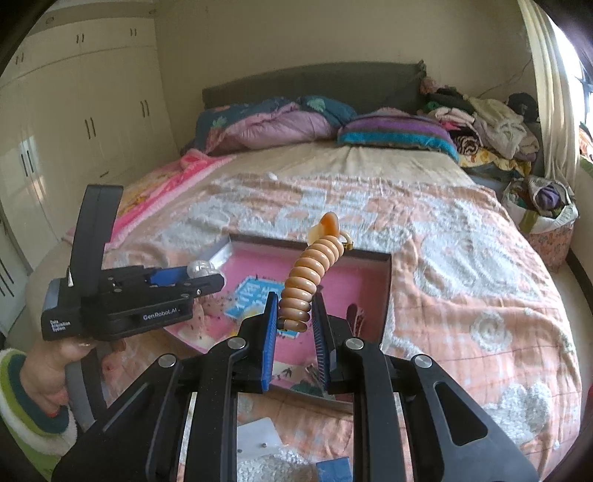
how about the point at (144, 120), is it farther than 140 cm from the camera
Answer yes or no.
yes
Camera-to-white card located at (259, 437) range? Reply in plain English.
Its depth is about 16 cm.
Does the point at (391, 82) appear closer to the camera than the point at (212, 167) in this picture? Answer yes or no.
no
Length of the straight line joining the white card located at (259, 437) and the point at (394, 105)? Reply in plain English.
About 205 cm apart.
Depth-wise, the point at (394, 105) or the point at (311, 293): which comes first? Reply in plain English.
The point at (311, 293).
